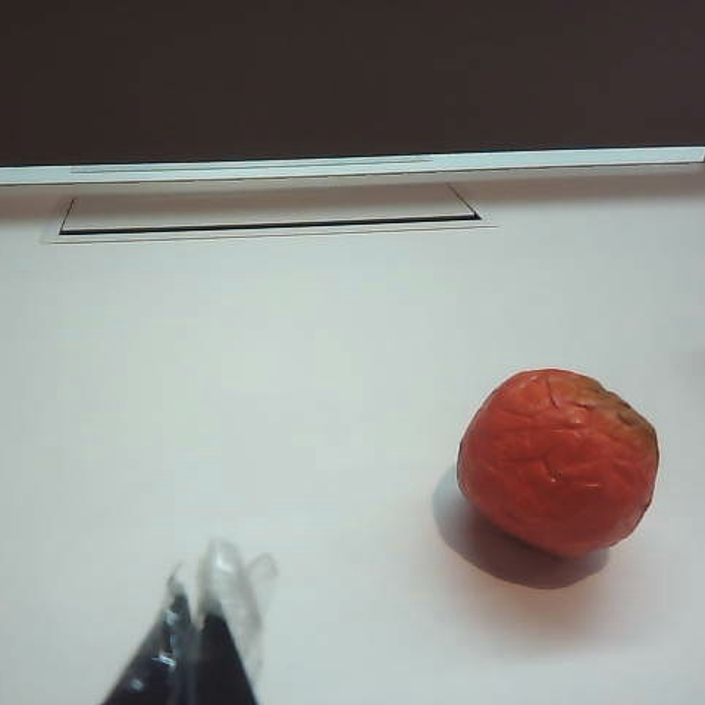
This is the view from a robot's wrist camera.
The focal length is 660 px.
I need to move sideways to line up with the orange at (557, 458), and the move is 0.117 m to the right.
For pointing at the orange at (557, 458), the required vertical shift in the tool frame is down.
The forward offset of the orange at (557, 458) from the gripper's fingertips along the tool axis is 0.131 m.
